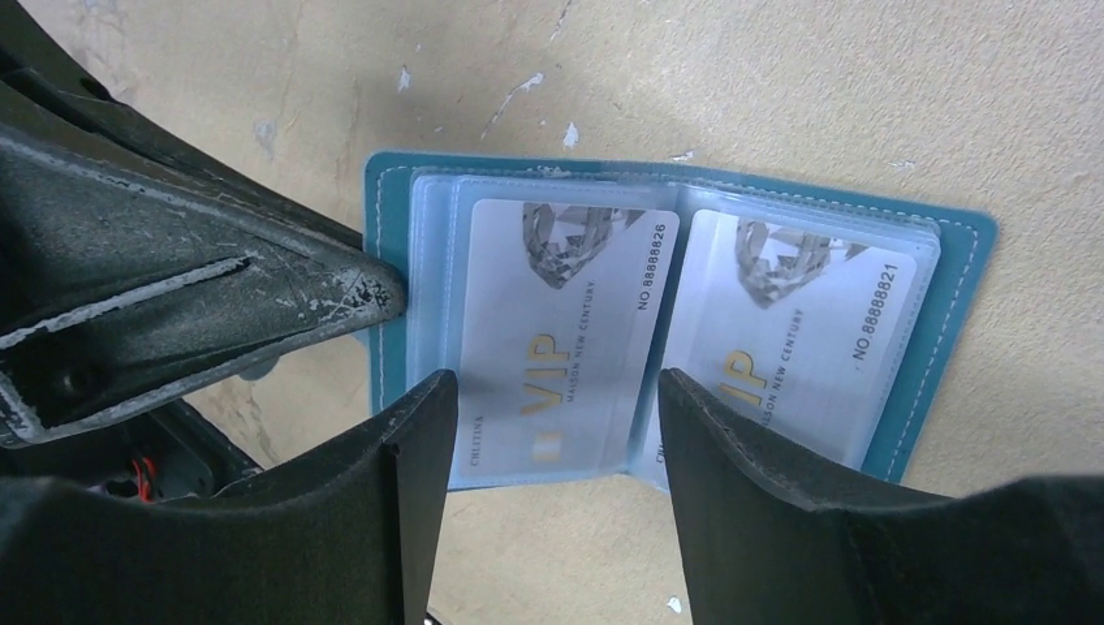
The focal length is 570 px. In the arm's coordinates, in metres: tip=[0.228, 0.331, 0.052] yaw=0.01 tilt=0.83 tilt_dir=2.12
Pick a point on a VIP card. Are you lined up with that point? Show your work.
VIP card: at (569, 261)
Going straight down, the gripper lands at: (565, 374)
Gap right in the picture ≈ 0.003 m
Gap up in the picture ≈ 0.031 m
Picture right, in the arm's axes = (cos(yaw), sin(yaw)) = (cos(0.01), sin(0.01)) = (1.000, 0.010)
Picture up, in the arm's axes = (-sin(yaw), cos(yaw)) = (-0.010, 1.000)
Move = gap right × picture right + gap up × picture up = 0.003 × (1.000, 0.010) + 0.031 × (-0.010, 1.000) = (0.003, 0.031) m
Target = tip + move = (0.228, 0.331) + (0.003, 0.031) = (0.231, 0.362) m
Distance to move = √(0.003² + 0.031²) = 0.031 m
Lined up (within 0.02 m)? 0.031 ≥ 0.02, so no
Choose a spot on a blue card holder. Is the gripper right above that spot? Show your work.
Blue card holder: at (396, 168)
Going straight down, the gripper lands at: (565, 374)
Gap right in the picture ≈ -0.024 m
Gap up in the picture ≈ 0.053 m
Picture right, in the arm's axes = (cos(yaw), sin(yaw)) = (cos(0.01), sin(0.01)) = (1.000, 0.010)
Picture up, in the arm's axes = (-sin(yaw), cos(yaw)) = (-0.010, 1.000)
Move = gap right × picture right + gap up × picture up = -0.024 × (1.000, 0.010) + 0.053 × (-0.010, 1.000) = (-0.025, 0.053) m
Target = tip + move = (0.228, 0.331) + (-0.025, 0.053) = (0.203, 0.384) m
Distance to move = √((-0.025)² + 0.053²) = 0.059 m
Lined up (within 0.02 m)? 0.059 ≥ 0.02, so no
